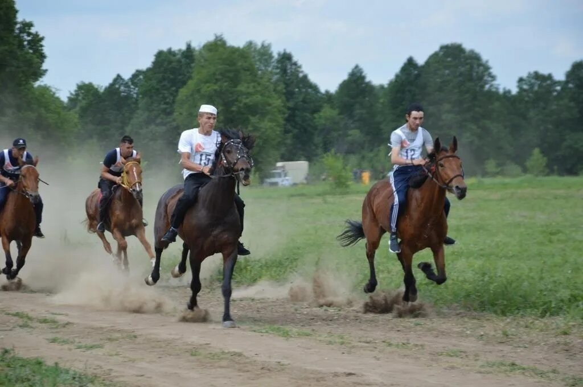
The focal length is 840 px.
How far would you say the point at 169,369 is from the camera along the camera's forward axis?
28.8ft

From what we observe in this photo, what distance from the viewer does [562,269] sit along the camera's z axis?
16.3 m

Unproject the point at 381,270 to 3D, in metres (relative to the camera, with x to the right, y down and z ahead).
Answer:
(1.92, 1.64, 17.84)

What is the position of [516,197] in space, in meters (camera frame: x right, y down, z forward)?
(12.58, 0.21, 46.66)

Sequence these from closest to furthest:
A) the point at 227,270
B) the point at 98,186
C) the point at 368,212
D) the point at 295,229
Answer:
the point at 227,270 → the point at 368,212 → the point at 98,186 → the point at 295,229

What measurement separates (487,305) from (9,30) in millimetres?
48205

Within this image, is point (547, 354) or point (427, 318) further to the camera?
point (427, 318)

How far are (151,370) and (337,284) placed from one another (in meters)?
7.17

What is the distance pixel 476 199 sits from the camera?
46.4 m

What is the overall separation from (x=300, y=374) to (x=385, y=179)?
6850 millimetres

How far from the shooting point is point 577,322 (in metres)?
11.4

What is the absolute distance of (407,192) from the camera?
1336 centimetres

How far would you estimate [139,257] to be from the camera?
2242 cm

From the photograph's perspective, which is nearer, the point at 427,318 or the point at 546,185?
the point at 427,318

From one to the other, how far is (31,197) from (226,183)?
6.76m

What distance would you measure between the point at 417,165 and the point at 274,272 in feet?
18.1

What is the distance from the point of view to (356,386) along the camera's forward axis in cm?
787

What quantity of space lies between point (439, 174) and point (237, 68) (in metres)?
60.9

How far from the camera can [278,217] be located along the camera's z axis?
36.2 meters

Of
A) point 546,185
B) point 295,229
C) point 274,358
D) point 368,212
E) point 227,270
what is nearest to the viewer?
point 274,358

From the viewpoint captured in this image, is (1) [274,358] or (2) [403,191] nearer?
(1) [274,358]

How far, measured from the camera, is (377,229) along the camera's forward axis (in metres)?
14.6

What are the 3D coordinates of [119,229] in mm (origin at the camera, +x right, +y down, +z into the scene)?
(-3702, 767, 18016)
